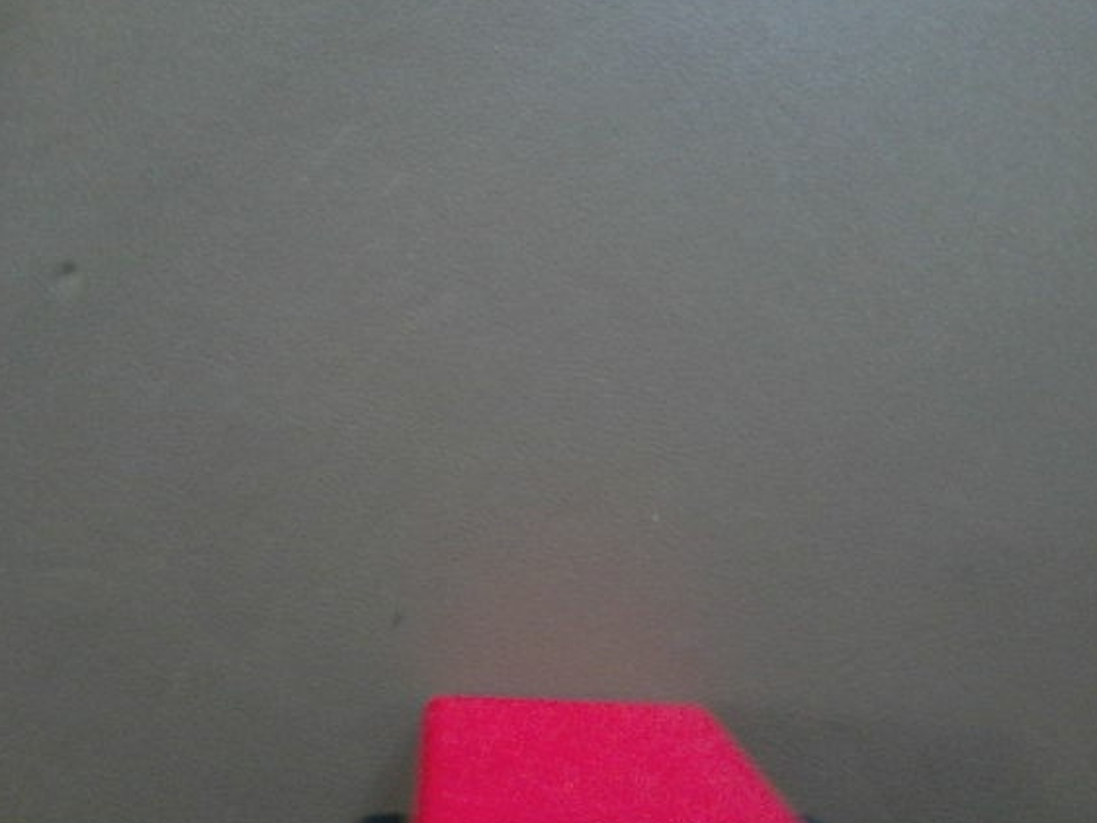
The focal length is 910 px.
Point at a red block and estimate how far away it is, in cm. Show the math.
Pixel: (511, 765)
Opposite edges: (421, 766), (753, 766)
Span in the image = 753 − 421 = 332 px
True span ≈ 5.0 cm
Depth = focal length × true span / span in the image = 910 × 5.0 / 332 = 13.7 cm
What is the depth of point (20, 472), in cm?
15.1
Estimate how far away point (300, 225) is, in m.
0.156
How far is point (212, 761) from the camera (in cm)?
15.3
